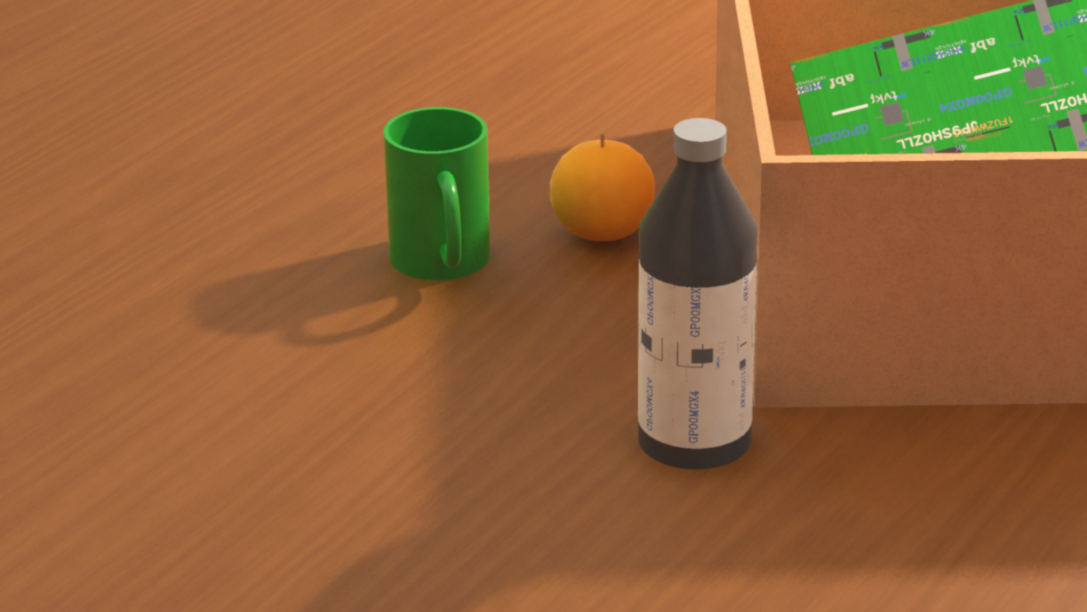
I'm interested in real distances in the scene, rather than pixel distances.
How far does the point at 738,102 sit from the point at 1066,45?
0.218 metres

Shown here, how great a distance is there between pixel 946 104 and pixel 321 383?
1.464 feet

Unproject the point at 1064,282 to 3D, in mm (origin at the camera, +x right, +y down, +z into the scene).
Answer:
(314, -14, 1679)

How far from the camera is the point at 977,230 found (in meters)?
1.661

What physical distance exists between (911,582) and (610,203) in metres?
0.412

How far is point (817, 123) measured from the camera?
1836 mm

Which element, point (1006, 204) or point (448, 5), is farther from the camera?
point (448, 5)

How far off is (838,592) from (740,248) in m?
0.205

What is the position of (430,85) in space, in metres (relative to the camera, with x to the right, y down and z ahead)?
(-0.086, -0.169, 2.126)

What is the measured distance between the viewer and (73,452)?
1688mm

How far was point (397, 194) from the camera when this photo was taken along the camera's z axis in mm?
1845

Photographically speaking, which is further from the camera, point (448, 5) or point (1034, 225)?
point (448, 5)

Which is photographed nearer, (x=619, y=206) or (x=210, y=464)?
(x=210, y=464)

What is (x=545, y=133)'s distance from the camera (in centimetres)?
205.2

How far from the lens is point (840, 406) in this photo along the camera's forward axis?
1722 millimetres

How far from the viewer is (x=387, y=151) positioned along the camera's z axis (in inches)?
72.39

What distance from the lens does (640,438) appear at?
1682mm
